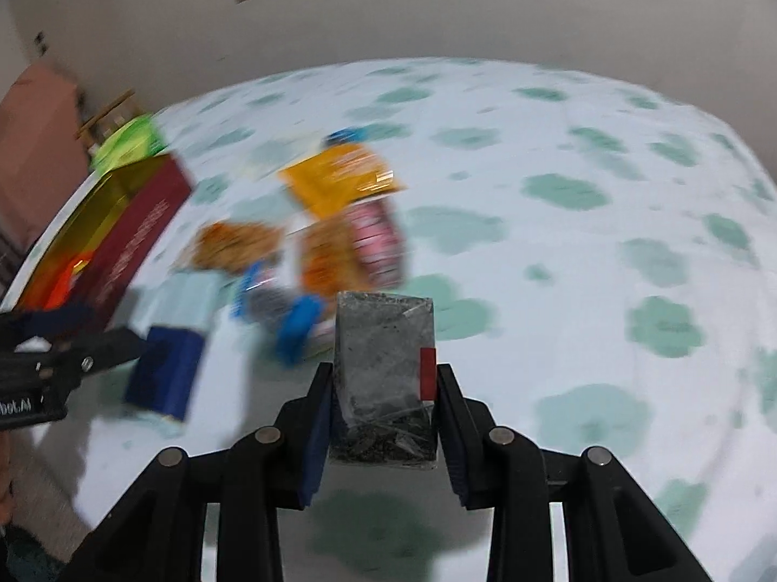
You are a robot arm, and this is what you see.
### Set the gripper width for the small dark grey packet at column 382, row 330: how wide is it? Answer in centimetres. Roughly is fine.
I'd say 3 centimetres.

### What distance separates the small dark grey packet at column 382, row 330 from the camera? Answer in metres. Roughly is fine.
The depth is 0.11 metres.

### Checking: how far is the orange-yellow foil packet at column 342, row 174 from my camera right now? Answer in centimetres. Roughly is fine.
Approximately 24 centimetres.

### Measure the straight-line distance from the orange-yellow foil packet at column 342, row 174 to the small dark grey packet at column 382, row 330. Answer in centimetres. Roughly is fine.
Approximately 16 centimetres.

